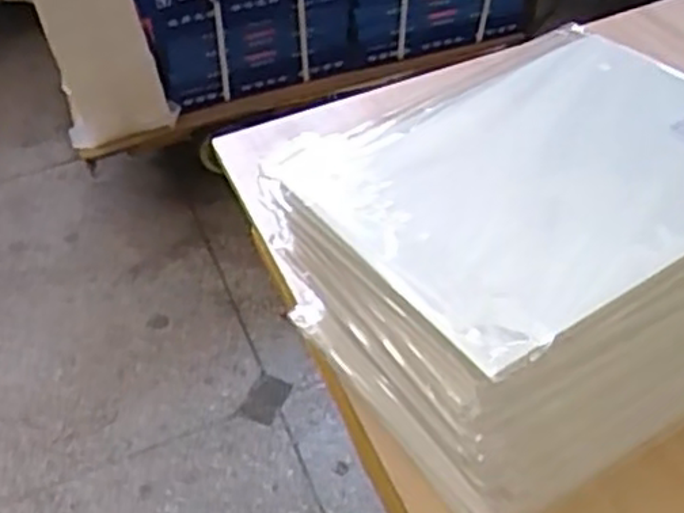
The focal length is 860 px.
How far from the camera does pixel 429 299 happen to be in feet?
1.374

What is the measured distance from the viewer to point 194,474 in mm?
1505

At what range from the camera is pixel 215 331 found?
171.4 cm

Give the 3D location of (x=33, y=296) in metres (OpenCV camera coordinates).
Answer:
(-0.666, 0.085, 1.866)

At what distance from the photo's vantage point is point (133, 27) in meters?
1.760

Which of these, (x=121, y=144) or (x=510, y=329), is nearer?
(x=510, y=329)

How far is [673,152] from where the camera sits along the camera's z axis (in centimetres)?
49.5

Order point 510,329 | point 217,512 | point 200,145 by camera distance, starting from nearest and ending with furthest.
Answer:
point 510,329
point 217,512
point 200,145

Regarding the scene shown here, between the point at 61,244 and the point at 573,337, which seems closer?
the point at 573,337

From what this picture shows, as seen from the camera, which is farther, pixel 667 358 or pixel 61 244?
pixel 61 244

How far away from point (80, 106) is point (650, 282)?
1.649 m

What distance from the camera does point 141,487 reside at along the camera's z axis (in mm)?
1487

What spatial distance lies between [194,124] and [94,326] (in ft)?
1.567

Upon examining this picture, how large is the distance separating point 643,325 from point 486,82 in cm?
19.8

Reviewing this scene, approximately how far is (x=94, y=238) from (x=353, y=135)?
4.880ft

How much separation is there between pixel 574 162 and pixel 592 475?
18.5cm

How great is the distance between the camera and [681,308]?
45.8 centimetres

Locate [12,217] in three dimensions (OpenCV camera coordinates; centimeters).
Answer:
(-78.5, -9.3, 205.3)

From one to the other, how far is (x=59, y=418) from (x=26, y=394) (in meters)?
0.109

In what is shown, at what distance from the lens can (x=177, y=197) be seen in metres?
1.997

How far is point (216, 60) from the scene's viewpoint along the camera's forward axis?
1.834 m

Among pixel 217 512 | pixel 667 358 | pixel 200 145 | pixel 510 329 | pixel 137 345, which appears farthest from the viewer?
pixel 200 145

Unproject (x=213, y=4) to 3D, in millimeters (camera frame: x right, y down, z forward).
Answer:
(-262, -514, 1738)
